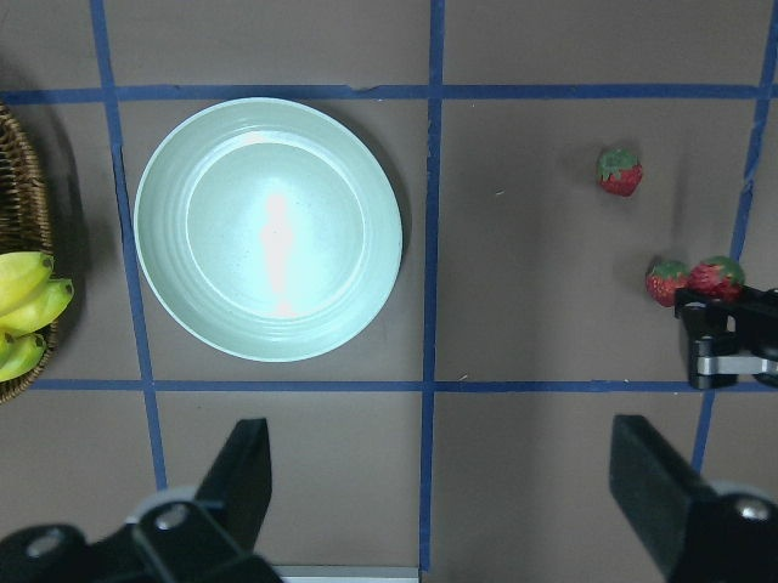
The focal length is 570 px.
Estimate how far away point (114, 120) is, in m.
0.418
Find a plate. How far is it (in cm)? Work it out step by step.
Pixel: (269, 231)
Edges: (135, 230), (400, 230)
Size in the image = 400 - 135 = 265 px
Actual size ~ 19.6 cm
Depth = focal length * actual size / size in the image = 570 * 19.6 / 265 = 42.2 cm
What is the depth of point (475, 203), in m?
0.435
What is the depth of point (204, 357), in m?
0.476
